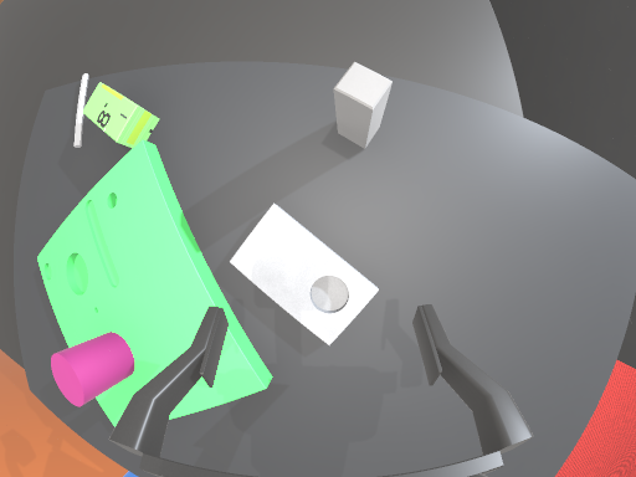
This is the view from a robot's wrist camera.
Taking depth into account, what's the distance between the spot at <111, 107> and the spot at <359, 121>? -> 170mm
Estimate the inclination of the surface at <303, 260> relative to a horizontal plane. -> 0°
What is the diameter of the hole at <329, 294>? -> 21mm
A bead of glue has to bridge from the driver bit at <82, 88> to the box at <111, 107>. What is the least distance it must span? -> 31mm
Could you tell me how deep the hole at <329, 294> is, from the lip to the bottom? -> 6mm
